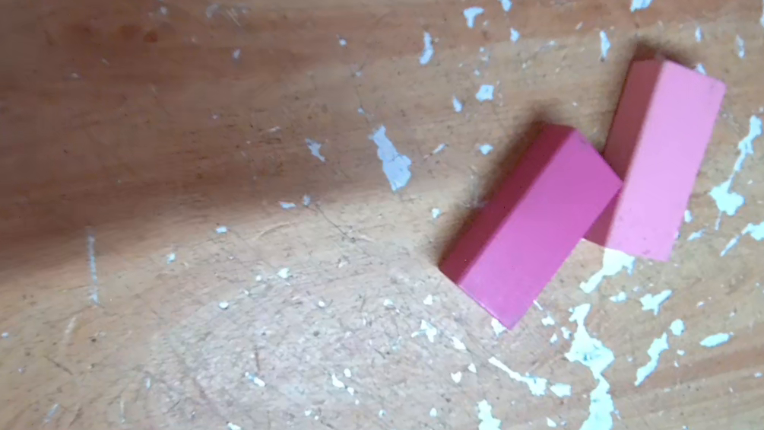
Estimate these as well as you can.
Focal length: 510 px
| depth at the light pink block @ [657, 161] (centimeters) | 17.1 |
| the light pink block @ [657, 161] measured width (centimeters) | 3.3 |
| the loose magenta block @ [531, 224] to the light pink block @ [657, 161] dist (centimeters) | 4.9 |
